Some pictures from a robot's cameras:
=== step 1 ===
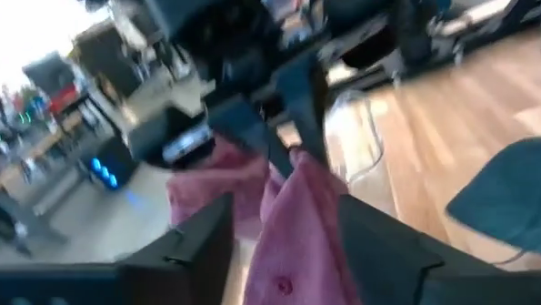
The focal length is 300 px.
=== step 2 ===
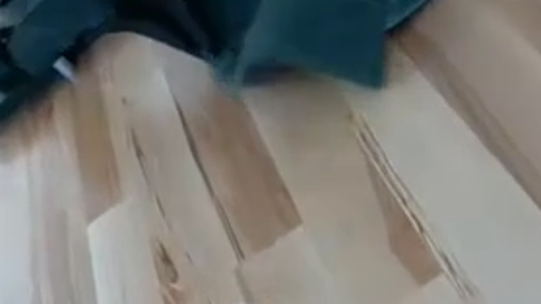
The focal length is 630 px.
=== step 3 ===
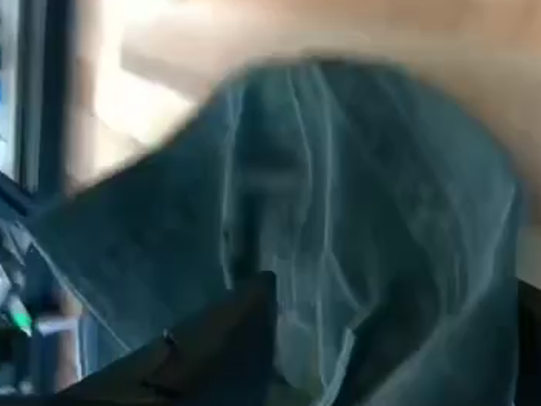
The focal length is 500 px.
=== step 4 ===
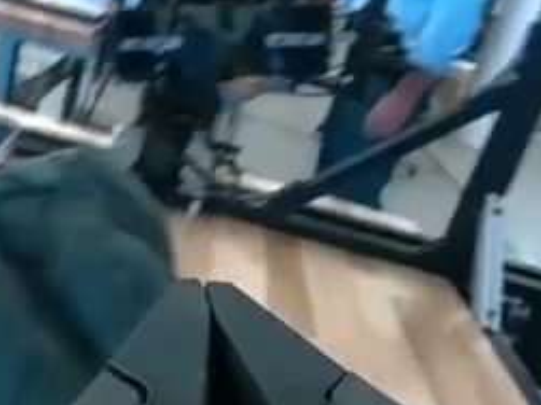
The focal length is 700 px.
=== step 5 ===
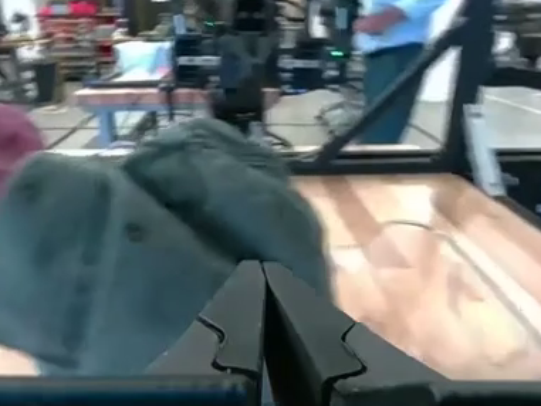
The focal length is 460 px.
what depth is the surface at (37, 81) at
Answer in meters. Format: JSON {"result_m": 4.00}
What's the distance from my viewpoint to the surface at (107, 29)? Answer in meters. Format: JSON {"result_m": 3.97}
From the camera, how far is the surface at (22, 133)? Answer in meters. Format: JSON {"result_m": 0.49}
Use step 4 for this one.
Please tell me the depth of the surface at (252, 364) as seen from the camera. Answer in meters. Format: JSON {"result_m": 0.08}
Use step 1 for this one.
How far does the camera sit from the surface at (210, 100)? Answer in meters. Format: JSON {"result_m": 0.19}
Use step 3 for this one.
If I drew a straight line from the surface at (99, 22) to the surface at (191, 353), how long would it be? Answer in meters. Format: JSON {"result_m": 0.39}
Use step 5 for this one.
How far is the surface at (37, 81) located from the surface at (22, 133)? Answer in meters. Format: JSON {"result_m": 4.10}
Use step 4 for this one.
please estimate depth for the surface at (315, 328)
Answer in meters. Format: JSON {"result_m": 0.64}
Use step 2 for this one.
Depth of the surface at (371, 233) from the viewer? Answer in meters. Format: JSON {"result_m": 0.31}
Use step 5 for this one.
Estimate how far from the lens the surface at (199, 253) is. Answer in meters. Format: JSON {"result_m": 0.18}
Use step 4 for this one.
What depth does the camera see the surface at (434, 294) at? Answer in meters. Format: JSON {"result_m": 0.81}
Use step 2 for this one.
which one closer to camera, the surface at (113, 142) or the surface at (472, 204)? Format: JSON {"result": "surface at (472, 204)"}
